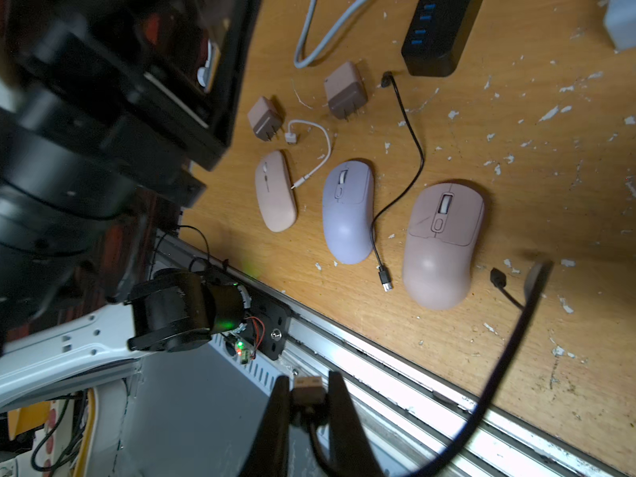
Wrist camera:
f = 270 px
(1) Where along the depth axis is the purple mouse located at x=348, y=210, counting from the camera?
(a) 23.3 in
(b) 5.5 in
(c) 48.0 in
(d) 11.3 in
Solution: d
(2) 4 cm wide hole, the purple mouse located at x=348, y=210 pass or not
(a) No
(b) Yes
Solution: a
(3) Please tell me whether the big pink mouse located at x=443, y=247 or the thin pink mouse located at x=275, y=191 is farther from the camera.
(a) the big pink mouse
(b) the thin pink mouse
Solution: b
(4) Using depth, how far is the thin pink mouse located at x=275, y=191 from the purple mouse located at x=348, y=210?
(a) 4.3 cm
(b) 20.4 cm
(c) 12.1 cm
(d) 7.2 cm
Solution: c
